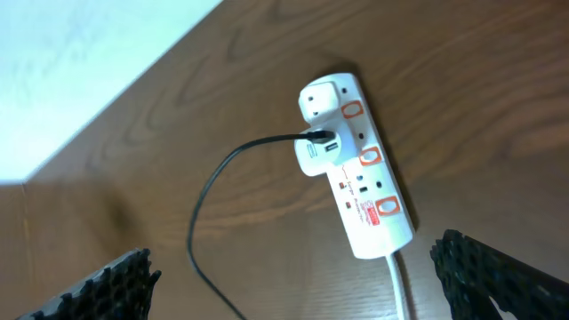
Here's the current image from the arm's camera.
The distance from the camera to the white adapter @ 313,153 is 30.3 cm.
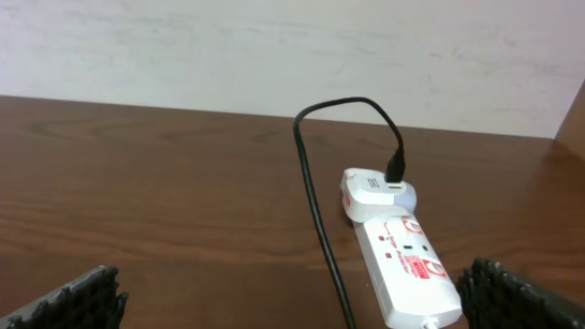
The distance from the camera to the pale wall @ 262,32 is 53.8 cm.
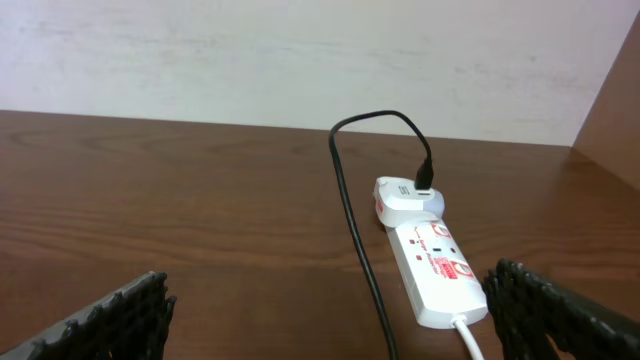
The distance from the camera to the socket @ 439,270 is 29.1 cm.
